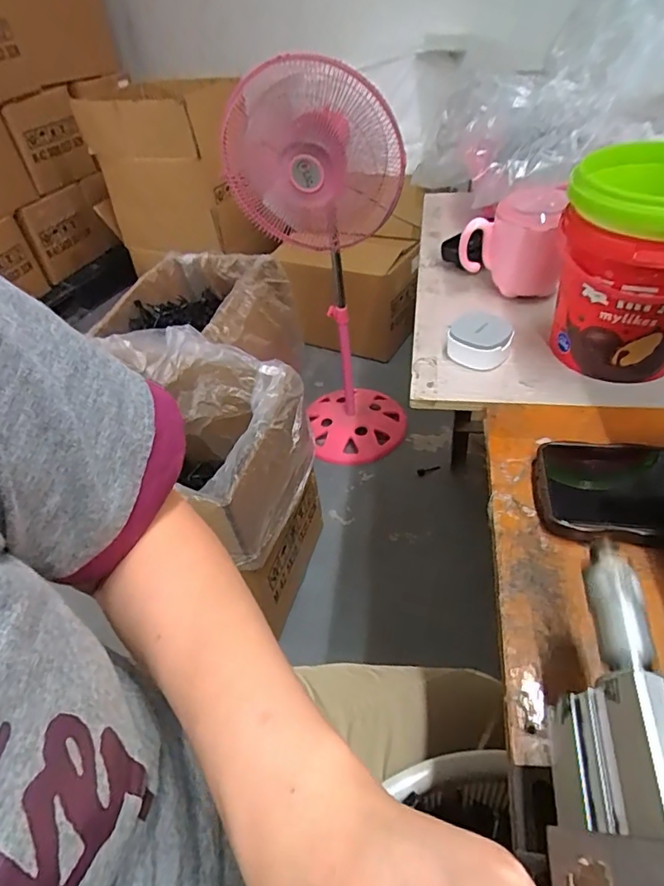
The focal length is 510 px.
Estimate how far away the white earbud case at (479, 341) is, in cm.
48.3
